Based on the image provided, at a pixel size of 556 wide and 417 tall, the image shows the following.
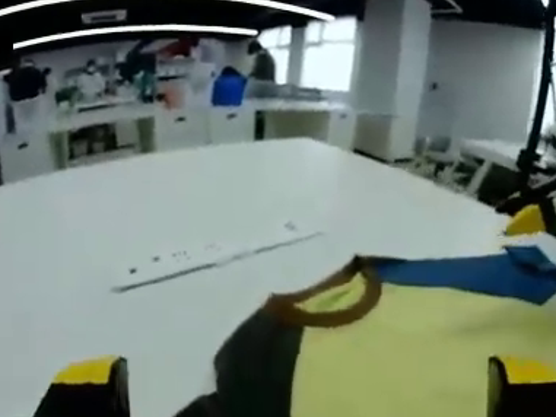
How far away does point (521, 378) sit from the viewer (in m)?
0.063

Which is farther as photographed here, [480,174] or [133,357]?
[480,174]

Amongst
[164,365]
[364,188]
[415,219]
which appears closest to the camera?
[164,365]

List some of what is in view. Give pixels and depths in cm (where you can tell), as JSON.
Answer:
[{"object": "shirt", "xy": [412, 384], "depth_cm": 20.1}, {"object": "white table", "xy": [3, 282]}]

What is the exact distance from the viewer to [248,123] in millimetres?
2399

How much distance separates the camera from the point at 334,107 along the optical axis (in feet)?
9.746

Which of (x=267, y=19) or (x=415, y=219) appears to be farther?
(x=267, y=19)

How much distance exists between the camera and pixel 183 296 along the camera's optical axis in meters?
0.306

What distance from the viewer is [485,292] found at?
1.014ft

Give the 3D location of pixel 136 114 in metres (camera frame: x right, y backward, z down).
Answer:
(-1.057, -2.066, -0.707)

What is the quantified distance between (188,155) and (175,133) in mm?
1403

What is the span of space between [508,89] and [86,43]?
6780mm

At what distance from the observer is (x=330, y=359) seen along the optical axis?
0.765ft

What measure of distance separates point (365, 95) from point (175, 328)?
13.999ft

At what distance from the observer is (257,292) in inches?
12.63

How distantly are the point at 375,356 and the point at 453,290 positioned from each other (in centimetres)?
15.0

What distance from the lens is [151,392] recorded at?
0.637 ft

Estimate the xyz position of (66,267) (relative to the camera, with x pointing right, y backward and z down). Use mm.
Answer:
(-280, -333, 70)
